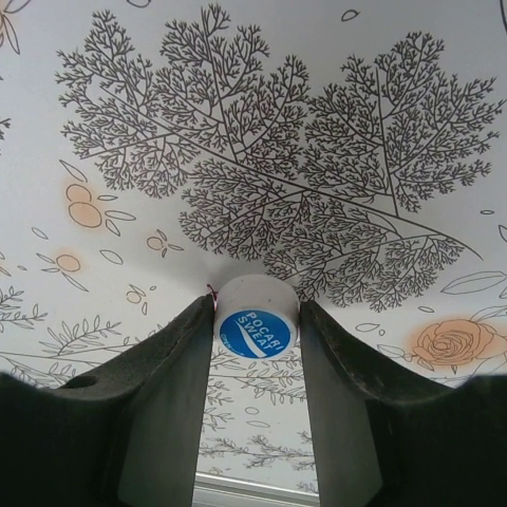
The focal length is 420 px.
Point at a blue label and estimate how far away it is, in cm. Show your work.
Pixel: (252, 333)
Endpoints: (220, 334), (289, 334)
Apparent size = 289 - 220 = 69 px
Physical size ≈ 2.4 cm
Depth = focal length × physical size / apparent size = 420 × 2.4 / 69 = 14.6 cm
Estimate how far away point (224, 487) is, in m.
0.247
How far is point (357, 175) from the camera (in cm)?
12.1
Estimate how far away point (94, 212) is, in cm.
13.7
